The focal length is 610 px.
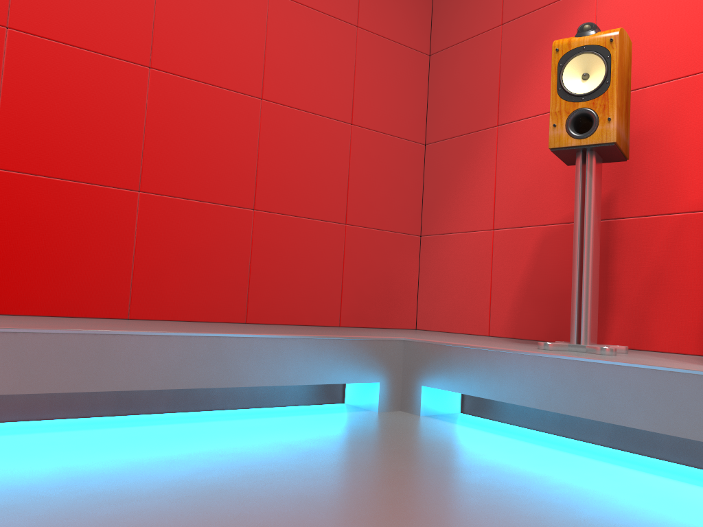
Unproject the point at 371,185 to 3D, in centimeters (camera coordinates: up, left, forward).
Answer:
(39, -10, 308)

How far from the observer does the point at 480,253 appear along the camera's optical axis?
2919mm

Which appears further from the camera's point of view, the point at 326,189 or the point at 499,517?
the point at 326,189

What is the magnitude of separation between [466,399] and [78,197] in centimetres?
159

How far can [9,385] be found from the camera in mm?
1404

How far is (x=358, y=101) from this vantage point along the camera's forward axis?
3.04 m

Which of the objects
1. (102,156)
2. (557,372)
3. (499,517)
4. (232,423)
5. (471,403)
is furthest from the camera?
(102,156)

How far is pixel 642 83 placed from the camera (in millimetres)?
2337

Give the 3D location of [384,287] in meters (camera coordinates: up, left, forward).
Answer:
(-0.12, -0.17, 3.11)

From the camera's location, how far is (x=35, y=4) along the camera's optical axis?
2.18 meters

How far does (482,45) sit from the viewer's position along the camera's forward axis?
3.03 m

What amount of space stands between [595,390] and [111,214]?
179 cm

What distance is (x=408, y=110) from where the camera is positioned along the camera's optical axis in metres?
3.24

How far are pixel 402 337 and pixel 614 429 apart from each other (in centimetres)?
73

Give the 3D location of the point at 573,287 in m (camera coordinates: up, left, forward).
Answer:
(-0.08, -0.70, 1.92)

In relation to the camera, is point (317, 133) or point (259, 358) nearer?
point (259, 358)

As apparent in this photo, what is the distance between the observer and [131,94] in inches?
93.5

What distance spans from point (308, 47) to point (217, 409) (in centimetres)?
177

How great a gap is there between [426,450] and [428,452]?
22 millimetres

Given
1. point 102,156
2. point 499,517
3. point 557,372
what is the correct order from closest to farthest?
point 499,517 < point 557,372 < point 102,156

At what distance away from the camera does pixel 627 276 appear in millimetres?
2318

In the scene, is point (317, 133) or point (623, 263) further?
point (317, 133)

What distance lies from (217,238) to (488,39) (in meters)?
1.65
